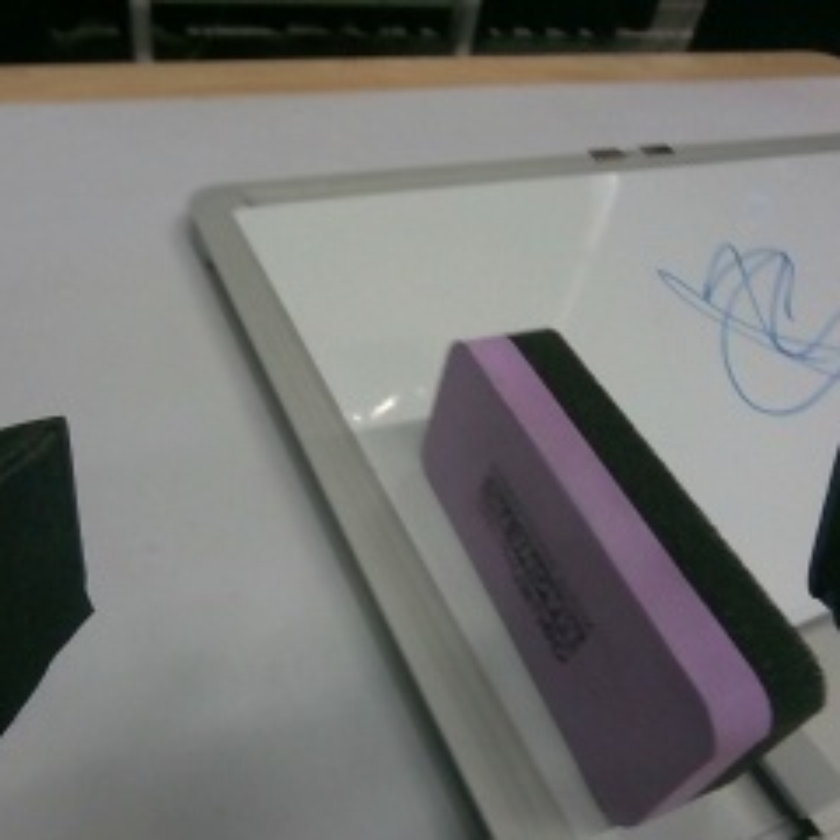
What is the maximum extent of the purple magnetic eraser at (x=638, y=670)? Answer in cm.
Based on the photo, the length of the purple magnetic eraser at (x=638, y=670) is estimated at 10.7cm.
